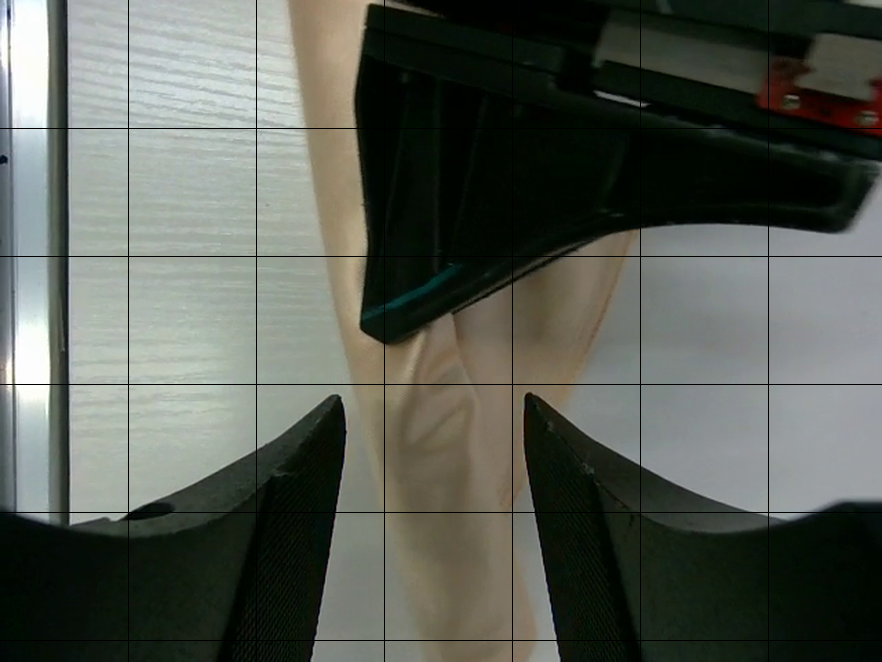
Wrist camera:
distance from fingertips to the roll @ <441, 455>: 1.1 inches
